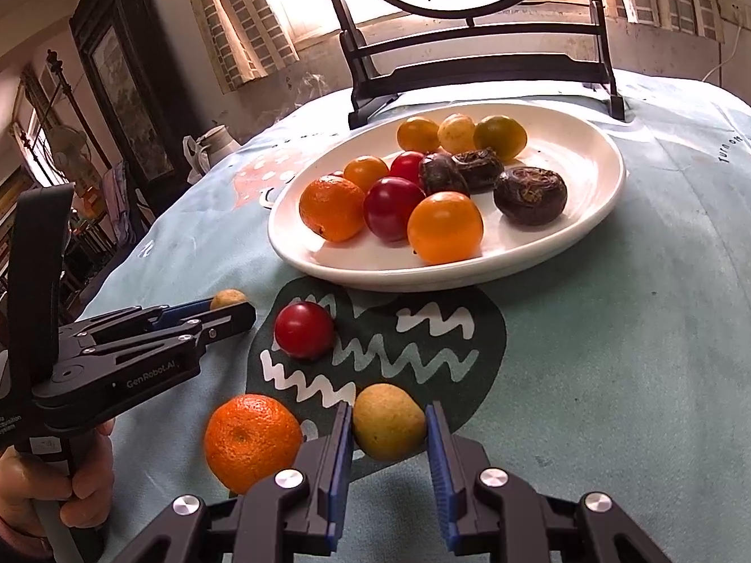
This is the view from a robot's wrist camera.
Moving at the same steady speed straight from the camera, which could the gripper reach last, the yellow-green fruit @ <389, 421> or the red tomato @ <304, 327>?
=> The red tomato
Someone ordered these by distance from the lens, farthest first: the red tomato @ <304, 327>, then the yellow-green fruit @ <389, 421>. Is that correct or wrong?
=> Correct
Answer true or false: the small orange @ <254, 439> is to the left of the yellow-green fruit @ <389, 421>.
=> True
